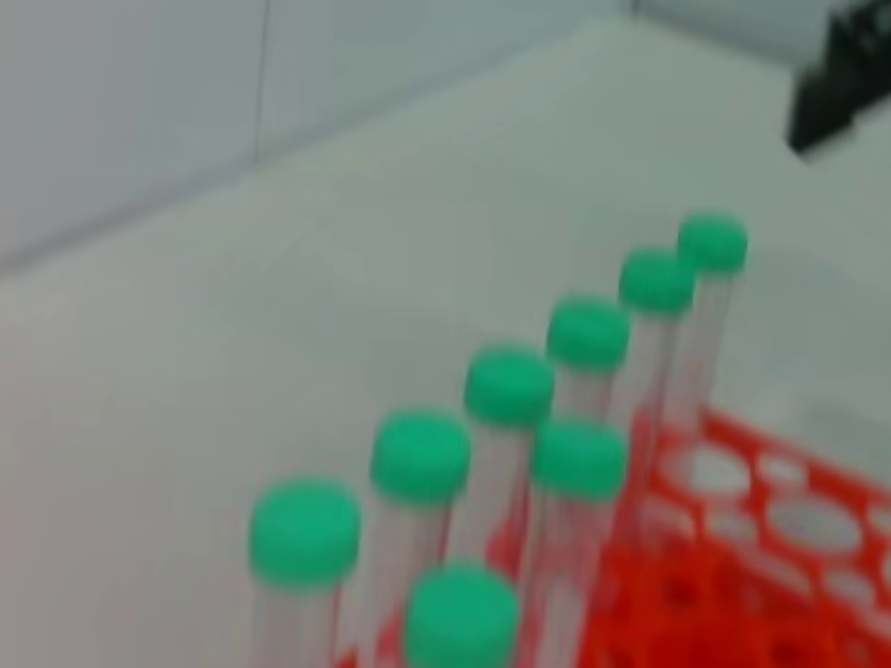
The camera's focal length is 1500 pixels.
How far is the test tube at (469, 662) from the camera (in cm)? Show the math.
Physical span ≈ 1.9 cm
Edges: (407, 658), (511, 665)
Span in the image = √((511 − 407)² + (665 − 658)²) = 104 px
Depth = focal length × physical span / span in the image = 1500 × 1.9 / 104 = 27.4 cm
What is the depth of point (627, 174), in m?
0.775
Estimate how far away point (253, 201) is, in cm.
67.0
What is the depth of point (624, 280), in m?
0.413
